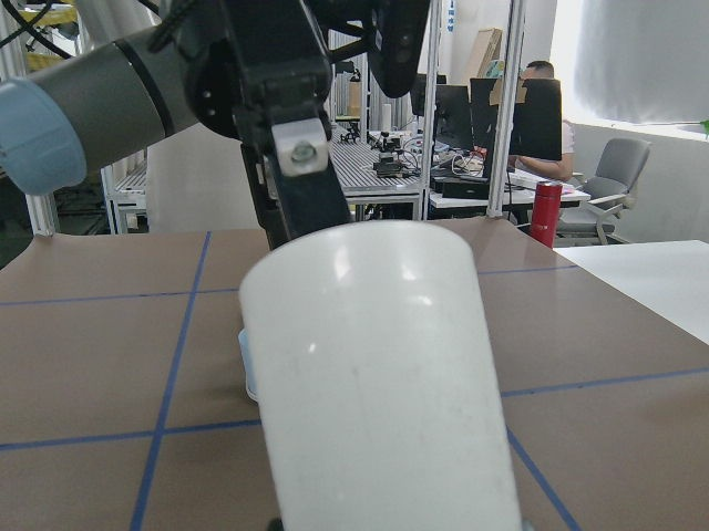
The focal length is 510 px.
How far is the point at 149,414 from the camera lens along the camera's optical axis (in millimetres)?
622

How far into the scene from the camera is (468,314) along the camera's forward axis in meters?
0.146

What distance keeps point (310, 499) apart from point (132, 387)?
0.619 metres

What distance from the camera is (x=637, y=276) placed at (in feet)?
4.343

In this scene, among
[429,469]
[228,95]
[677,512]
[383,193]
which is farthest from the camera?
[383,193]

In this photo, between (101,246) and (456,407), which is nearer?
(456,407)

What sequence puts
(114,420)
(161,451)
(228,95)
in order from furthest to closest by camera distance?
(114,420) > (161,451) > (228,95)

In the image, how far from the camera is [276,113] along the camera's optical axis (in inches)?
9.07

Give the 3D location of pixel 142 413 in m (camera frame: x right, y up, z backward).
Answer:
(-0.260, -0.183, -0.625)

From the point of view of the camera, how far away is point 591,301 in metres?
0.937

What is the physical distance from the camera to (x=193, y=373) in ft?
2.317

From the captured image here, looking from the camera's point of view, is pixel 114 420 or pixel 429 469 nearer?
pixel 429 469

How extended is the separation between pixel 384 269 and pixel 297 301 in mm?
25

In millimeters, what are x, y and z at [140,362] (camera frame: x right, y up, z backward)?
(-308, -141, -733)

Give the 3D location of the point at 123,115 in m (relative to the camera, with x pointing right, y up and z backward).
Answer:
(-0.170, 0.108, -0.374)

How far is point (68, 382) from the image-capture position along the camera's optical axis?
26.91 inches

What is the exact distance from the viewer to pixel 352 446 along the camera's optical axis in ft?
0.420

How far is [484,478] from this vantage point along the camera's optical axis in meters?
0.133

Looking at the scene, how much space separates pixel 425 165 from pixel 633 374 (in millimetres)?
1425

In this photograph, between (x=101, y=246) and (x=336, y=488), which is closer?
(x=336, y=488)

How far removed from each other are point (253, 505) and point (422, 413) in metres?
0.430

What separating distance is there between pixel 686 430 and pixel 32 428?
764 millimetres

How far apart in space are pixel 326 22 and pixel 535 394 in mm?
535
